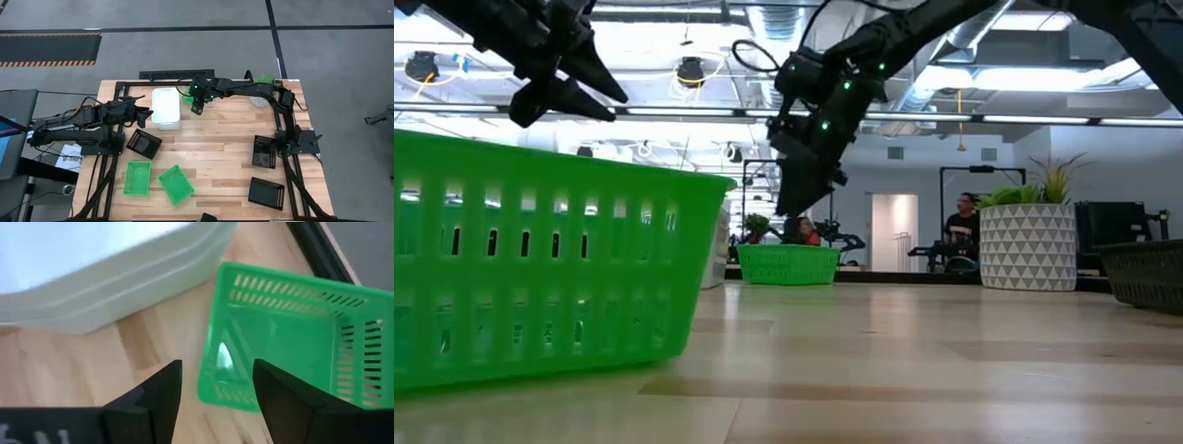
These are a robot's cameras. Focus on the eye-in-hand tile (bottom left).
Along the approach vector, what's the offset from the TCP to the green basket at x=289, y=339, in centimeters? 10.5 centimeters
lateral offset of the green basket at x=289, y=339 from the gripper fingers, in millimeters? right by 88 millimeters
